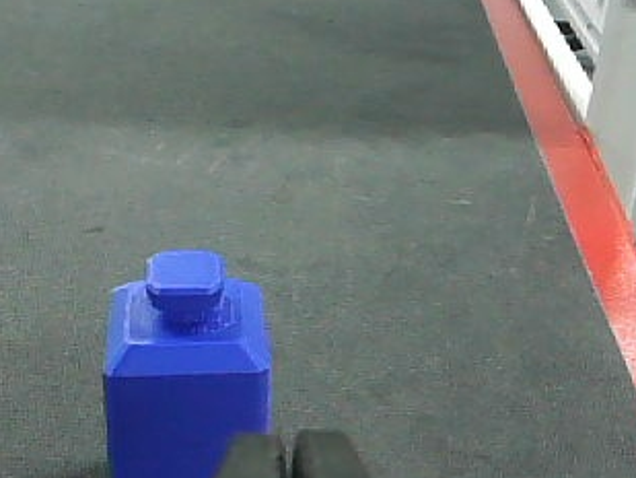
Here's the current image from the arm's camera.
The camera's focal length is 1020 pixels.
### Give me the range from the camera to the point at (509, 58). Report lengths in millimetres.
743 mm

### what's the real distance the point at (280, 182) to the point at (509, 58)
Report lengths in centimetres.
27.4 cm

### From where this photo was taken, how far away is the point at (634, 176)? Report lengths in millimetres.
635 mm

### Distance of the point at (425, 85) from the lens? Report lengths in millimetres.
681 mm

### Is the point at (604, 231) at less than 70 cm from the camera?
Yes

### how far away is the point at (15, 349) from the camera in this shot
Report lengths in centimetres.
39.6 cm

